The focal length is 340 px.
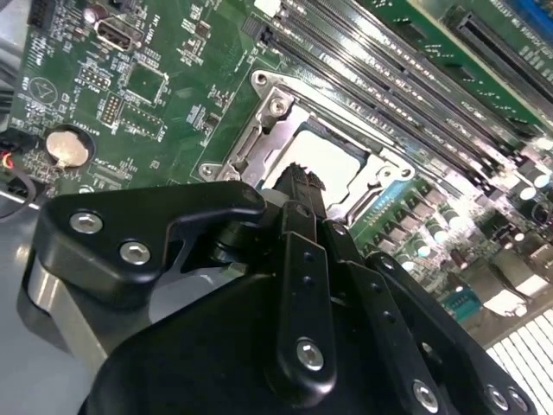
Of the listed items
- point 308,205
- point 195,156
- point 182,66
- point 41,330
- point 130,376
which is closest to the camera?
point 130,376

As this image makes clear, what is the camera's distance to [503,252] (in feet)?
0.73

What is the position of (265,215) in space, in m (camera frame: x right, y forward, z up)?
(-0.003, 0.117, -0.003)

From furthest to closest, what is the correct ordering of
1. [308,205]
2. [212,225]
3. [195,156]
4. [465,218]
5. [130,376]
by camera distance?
[465,218]
[195,156]
[308,205]
[212,225]
[130,376]

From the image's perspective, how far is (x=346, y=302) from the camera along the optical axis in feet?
0.30

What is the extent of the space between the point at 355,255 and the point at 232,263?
1.58 inches

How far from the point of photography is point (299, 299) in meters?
0.07

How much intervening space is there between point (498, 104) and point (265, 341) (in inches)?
6.02

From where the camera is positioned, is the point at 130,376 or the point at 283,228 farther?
the point at 283,228

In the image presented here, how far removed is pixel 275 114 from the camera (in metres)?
0.16

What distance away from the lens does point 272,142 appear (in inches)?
6.70

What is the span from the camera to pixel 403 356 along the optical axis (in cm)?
7.1

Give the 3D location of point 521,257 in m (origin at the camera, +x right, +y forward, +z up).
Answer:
(0.154, 0.212, -0.032)

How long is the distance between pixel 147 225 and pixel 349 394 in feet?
0.18

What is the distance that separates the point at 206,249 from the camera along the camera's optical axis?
0.344ft

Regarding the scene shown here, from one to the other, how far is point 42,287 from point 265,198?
0.07 m

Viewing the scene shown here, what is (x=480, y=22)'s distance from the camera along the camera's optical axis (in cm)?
14.2

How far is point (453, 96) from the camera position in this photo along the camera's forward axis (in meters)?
0.17

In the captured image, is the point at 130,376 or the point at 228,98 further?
the point at 228,98

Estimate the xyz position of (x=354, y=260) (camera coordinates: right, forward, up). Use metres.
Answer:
(0.025, 0.109, -0.017)

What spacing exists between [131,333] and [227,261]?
0.145 feet

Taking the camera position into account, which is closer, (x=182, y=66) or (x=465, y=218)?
(x=182, y=66)

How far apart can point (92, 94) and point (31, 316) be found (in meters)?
0.12
